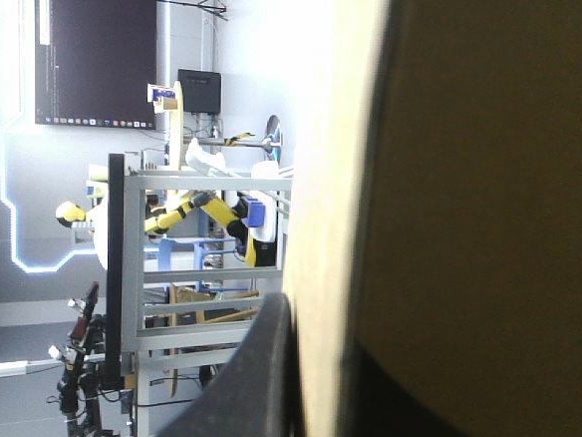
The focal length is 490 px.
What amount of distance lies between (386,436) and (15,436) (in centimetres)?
540.7

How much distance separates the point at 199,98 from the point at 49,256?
2640 mm

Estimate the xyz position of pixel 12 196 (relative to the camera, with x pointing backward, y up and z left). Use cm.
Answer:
(-580.0, 26.5, 323.7)

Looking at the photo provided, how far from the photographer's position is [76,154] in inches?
235.28

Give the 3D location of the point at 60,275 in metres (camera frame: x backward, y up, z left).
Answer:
(-6.018, -0.685, 2.770)

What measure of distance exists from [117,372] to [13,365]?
63.1 cm

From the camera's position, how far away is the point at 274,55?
4.14 m

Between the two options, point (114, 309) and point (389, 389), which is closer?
point (389, 389)

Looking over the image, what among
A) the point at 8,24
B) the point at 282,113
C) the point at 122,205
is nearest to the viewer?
the point at 122,205

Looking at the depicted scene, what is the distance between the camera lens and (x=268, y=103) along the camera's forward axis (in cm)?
429.8

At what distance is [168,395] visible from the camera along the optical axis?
7.287 feet

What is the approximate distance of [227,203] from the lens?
12.806ft

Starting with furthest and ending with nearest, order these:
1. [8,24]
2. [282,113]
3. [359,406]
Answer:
[8,24]
[282,113]
[359,406]

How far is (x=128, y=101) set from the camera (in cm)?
608.5

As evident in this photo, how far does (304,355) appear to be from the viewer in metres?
0.09

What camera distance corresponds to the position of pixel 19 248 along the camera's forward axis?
231.65 inches

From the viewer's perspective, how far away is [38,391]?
16.695ft

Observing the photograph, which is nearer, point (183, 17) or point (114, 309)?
point (114, 309)

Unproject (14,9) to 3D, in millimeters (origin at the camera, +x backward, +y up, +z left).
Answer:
(-5647, 2406, 3176)

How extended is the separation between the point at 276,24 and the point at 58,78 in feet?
10.34

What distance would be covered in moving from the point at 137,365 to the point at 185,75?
4.87 metres

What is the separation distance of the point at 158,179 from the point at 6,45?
5157 mm

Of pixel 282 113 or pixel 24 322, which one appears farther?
pixel 24 322
